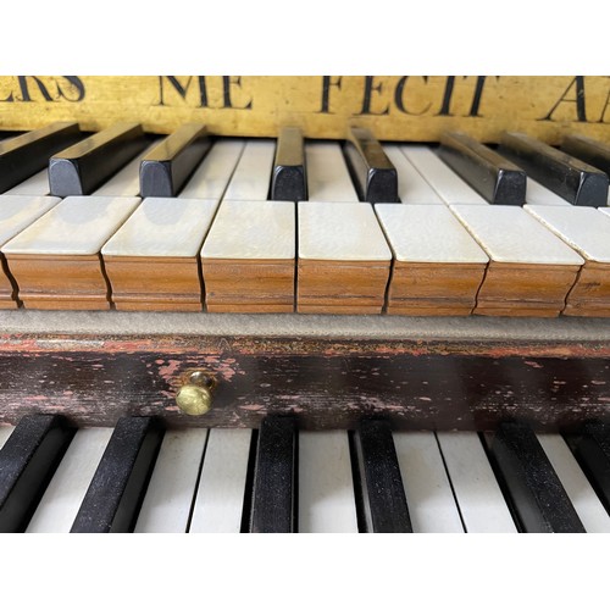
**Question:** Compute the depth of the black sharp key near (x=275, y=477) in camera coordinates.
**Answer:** ~17.8 cm

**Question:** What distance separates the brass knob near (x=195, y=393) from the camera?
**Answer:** ~17.6 cm

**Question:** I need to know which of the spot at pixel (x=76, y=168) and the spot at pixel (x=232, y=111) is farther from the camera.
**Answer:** the spot at pixel (x=232, y=111)

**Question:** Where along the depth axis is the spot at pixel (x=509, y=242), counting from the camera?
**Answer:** ~17.5 cm

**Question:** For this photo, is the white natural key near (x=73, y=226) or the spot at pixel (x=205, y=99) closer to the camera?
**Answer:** the white natural key near (x=73, y=226)

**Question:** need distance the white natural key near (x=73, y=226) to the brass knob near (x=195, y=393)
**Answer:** ~5.3 cm

